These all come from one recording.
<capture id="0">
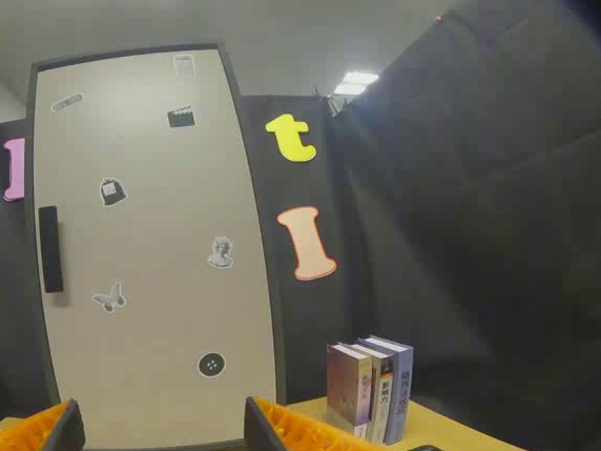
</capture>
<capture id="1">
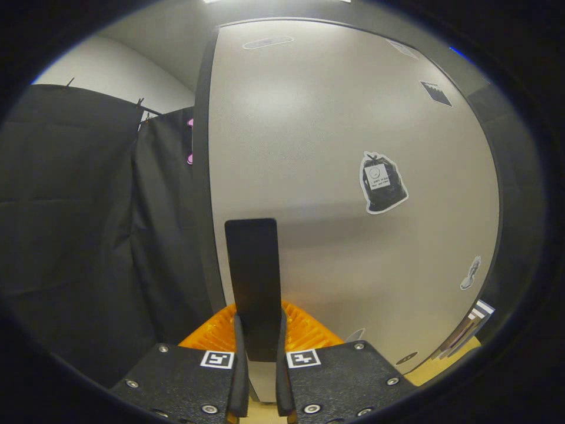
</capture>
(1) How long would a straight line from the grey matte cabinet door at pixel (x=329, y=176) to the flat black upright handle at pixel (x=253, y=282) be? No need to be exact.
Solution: about 100 mm
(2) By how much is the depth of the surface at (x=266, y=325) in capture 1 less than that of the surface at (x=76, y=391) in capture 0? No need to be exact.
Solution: 261 mm
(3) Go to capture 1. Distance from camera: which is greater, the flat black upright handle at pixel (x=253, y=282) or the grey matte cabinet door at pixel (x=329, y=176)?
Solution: the grey matte cabinet door
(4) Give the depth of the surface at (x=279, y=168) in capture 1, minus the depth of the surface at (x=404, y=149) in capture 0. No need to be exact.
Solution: -1000 mm
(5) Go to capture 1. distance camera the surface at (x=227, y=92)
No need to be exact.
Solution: about 136 mm
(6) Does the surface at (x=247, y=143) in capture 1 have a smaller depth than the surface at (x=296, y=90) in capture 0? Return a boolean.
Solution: true
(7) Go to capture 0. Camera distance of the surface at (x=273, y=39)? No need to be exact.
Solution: about 2582 mm
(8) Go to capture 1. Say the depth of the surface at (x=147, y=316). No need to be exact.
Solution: about 718 mm
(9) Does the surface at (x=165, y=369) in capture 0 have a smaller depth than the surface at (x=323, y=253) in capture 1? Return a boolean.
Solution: false
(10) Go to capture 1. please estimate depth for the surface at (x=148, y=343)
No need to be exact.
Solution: about 617 mm
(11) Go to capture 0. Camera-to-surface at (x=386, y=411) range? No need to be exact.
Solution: about 613 mm
